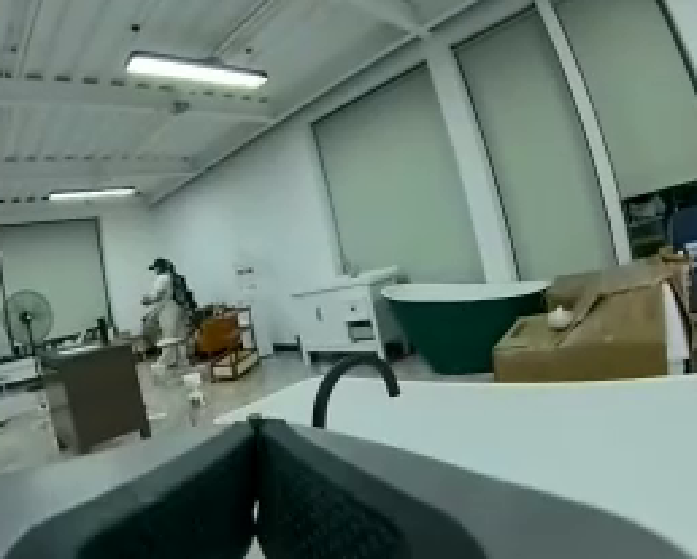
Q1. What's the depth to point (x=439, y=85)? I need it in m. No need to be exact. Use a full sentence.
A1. Measured from the camera, point (x=439, y=85) is 3.4 m away.

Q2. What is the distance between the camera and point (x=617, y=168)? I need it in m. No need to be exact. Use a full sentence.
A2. The estimated depth of point (x=617, y=168) from the camera is 2.8 m.

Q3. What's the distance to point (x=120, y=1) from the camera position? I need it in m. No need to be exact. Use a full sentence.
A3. The range from the camera to point (x=120, y=1) is 2.0 m.

